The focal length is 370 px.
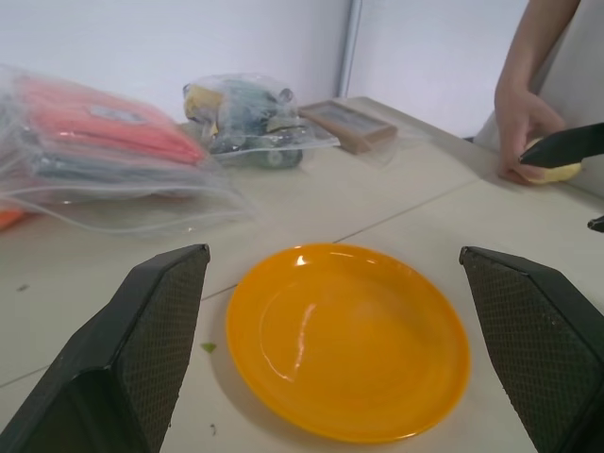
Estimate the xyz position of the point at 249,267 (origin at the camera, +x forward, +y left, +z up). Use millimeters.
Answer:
(369, 52, -39)

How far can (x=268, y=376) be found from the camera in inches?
10.52

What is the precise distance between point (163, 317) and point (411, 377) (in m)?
0.258

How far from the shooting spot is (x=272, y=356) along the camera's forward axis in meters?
0.283

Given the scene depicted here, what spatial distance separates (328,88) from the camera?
95.5 cm

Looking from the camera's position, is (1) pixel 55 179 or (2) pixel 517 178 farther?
(2) pixel 517 178

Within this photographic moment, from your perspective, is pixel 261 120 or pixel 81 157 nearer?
pixel 81 157

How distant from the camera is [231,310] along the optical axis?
0.980 ft

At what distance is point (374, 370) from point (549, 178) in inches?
19.88

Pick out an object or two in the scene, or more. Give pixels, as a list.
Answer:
- fruit [553,172]

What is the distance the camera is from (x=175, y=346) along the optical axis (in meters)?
0.077

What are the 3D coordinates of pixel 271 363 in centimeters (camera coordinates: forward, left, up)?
(27.7, 2.3, -10.1)

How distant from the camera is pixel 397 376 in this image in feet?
0.935

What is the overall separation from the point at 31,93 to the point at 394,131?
54.8cm

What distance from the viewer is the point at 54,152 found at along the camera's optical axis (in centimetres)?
33.8

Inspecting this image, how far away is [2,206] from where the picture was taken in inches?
12.25

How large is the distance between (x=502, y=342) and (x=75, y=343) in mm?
86
